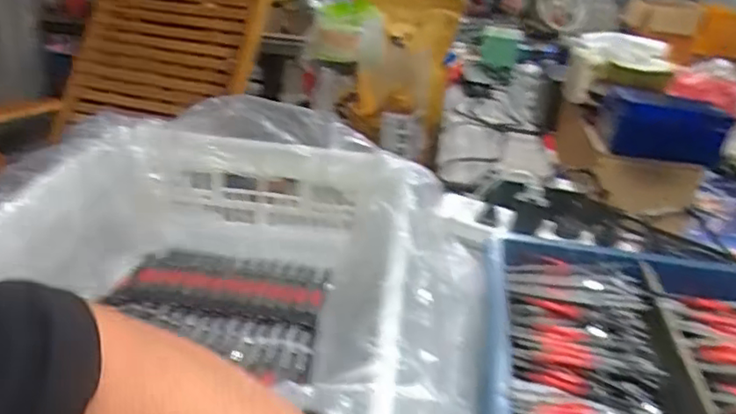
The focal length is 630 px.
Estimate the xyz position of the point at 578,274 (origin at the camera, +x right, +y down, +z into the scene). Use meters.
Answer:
(0.185, 0.060, 0.550)

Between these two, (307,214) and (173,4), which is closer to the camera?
(307,214)

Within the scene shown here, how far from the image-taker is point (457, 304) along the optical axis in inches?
21.75

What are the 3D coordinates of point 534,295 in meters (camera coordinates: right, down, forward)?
(0.141, 0.075, 0.528)

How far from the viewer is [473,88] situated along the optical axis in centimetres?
131.8

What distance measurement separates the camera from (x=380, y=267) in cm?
49.3

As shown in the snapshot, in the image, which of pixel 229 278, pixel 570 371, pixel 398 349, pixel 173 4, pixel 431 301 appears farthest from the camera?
pixel 173 4

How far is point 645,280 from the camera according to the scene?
52.9 cm

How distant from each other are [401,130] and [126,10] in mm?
857

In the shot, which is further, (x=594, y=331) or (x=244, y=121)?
(x=244, y=121)

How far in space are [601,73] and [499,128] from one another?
0.256 meters

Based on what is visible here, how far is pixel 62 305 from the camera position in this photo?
0.699 ft

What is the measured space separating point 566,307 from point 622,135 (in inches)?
12.84

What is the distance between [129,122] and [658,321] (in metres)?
0.575

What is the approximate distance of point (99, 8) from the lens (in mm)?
1602

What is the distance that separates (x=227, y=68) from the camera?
66.21 inches

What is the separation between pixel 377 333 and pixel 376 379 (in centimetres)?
5.6

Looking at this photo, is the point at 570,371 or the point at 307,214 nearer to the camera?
the point at 570,371

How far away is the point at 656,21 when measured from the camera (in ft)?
5.890

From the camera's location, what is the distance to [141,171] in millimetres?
696

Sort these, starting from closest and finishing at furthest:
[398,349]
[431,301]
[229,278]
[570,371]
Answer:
[398,349], [431,301], [570,371], [229,278]

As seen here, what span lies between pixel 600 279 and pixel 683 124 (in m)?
0.319

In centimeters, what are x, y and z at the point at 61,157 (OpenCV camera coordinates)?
(-29.2, -4.7, 59.7)
